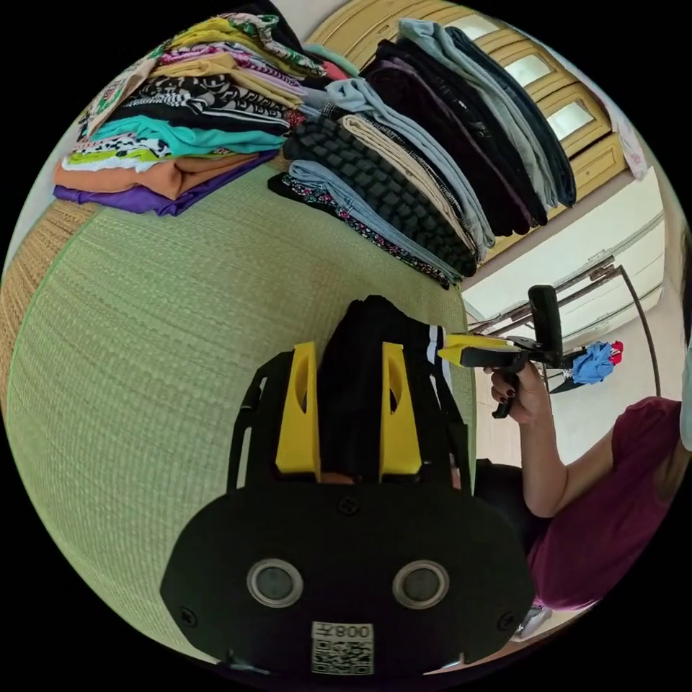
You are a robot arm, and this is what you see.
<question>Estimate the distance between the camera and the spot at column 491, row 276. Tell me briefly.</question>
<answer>Close to 164.3 centimeters.</answer>
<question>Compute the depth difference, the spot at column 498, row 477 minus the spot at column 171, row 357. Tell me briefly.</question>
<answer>20.0 centimeters more distance.</answer>
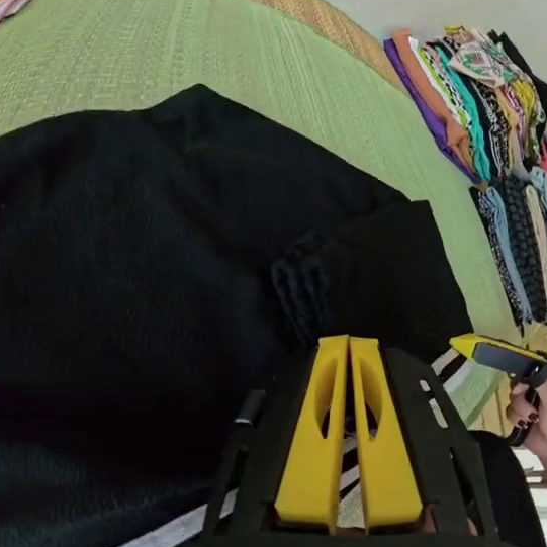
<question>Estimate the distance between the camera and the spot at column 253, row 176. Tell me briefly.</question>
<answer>Close to 25.0 centimeters.</answer>
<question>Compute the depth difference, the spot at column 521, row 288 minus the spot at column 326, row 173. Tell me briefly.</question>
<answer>35.0 centimeters more distance.</answer>
